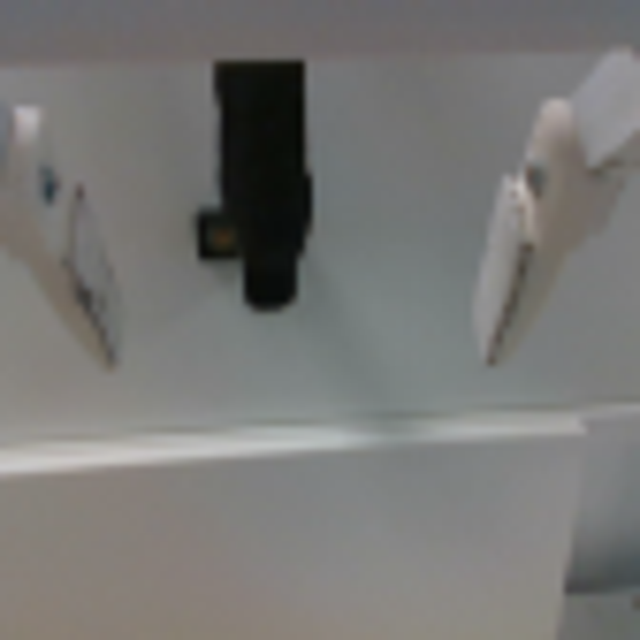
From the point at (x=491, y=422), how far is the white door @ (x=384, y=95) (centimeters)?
~16.9 centimeters
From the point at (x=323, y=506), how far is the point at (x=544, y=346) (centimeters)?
~13.4 centimeters
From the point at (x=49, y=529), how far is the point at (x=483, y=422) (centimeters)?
~21.7 centimeters
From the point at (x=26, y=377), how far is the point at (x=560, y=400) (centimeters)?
~25.5 centimeters
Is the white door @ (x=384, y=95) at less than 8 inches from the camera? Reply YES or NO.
NO
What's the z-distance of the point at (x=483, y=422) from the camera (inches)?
~15.6 inches
